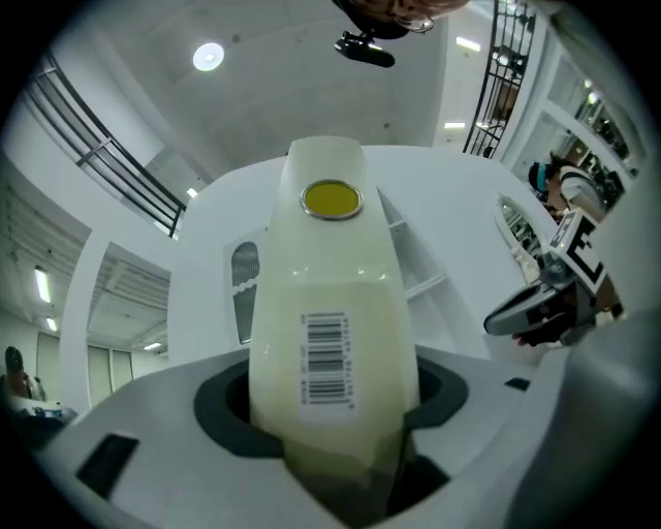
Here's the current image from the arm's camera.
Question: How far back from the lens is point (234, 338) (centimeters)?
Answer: About 57.4 cm from the camera.

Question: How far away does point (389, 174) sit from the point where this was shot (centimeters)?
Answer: Roughly 113.9 cm from the viewpoint.

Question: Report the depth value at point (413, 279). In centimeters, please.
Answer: Point (413, 279) sits about 76.4 cm away.

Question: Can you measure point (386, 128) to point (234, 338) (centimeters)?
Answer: Best guess: 481.5 cm.

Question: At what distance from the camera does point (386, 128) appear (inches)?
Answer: Close to 119.6 in.

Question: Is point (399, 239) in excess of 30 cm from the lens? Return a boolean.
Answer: true

